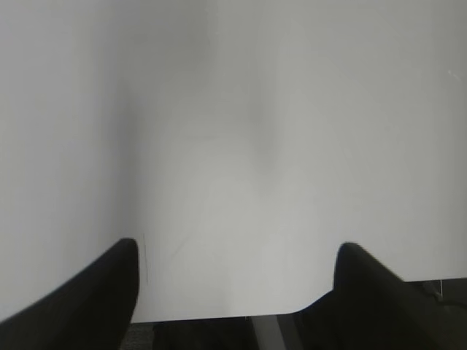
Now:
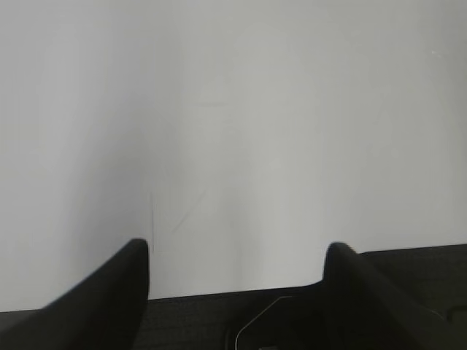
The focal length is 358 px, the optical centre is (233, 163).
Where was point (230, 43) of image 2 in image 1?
[217, 69]
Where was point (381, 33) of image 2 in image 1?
[388, 52]
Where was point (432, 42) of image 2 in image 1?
[444, 63]
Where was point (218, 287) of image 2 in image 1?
[206, 318]
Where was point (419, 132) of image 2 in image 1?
[413, 170]
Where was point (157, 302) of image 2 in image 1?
[153, 327]
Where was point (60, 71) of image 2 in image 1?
[41, 106]
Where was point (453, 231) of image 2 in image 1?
[430, 271]
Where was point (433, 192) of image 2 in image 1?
[417, 233]
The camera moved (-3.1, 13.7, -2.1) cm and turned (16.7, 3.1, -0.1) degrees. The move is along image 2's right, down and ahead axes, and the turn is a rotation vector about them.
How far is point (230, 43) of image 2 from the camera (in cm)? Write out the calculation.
Match in image 1: (217, 69)
Lens distortion: small
Without the rotation = (217, 69) rotated by (-16.7, -3.1, 0.1) degrees = (198, 175)
Disparity in y = 175 - 43 = 132 px
Pixels from centre = 175 - 163 = 12 px
Depth = (focal length × move down - pixels from centre × move ahead) / disparity = (358 × 13.7 - 12 × (-2.1)) / 132 = (4904.6 - (-25.2)) / 132 = 4929.8 / 132 = 37.3 cm
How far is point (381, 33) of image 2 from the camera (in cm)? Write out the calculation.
Match in image 1: (388, 52)
Lens distortion: small
Without the rotation = (388, 52) rotated by (-16.7, -3.1, 0.1) degrees = (359, 161)
Disparity in y = 161 - 33 = 128 px
Pixels from centre = 161 - 163 = -2 px
Depth = (focal length × move down - pixels from centre × move ahead) / disparity = (358 × 13.7 - (-2) × (-2.1)) / 128 = (4904.6 - 4.2) / 128 = 4900.4 / 128 = 38.3 cm
